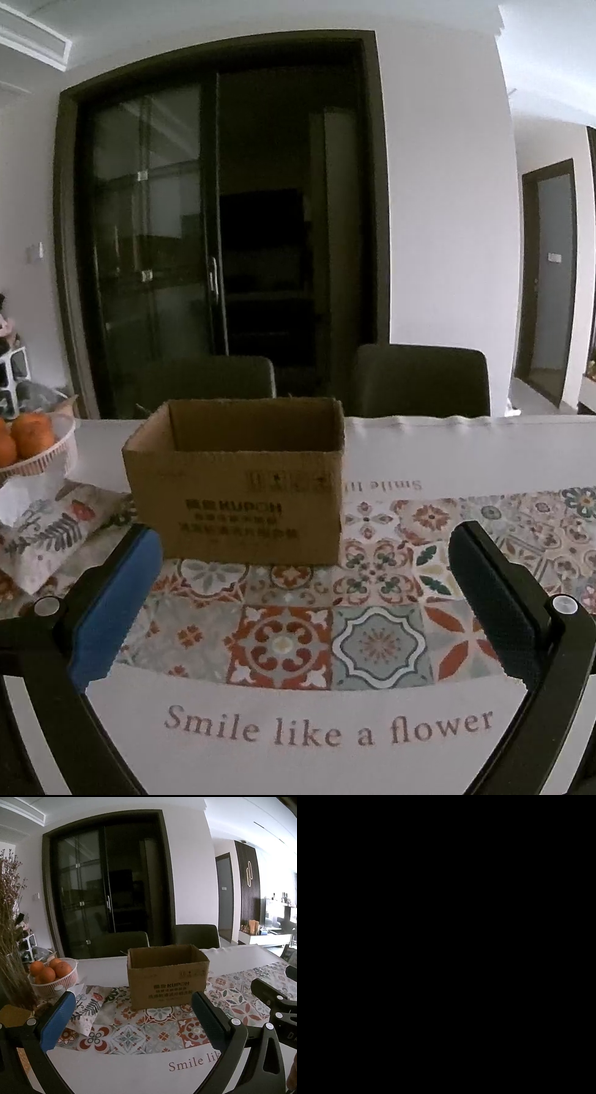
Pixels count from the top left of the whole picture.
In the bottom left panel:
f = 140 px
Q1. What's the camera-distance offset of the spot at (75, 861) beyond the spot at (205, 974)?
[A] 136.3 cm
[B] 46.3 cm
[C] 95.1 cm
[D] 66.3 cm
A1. C

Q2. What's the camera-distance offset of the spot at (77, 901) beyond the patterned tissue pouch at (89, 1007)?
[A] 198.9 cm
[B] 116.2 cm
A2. B

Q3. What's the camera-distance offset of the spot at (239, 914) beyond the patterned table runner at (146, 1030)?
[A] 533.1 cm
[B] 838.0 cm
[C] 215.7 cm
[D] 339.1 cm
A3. C

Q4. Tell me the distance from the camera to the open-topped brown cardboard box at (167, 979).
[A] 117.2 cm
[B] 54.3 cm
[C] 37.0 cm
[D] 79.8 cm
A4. C

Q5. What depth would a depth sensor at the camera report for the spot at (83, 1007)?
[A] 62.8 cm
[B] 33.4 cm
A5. B

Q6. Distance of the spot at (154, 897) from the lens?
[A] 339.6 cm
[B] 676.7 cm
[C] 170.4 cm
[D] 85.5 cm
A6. C

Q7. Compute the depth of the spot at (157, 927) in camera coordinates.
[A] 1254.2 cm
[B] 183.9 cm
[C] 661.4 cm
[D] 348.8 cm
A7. B

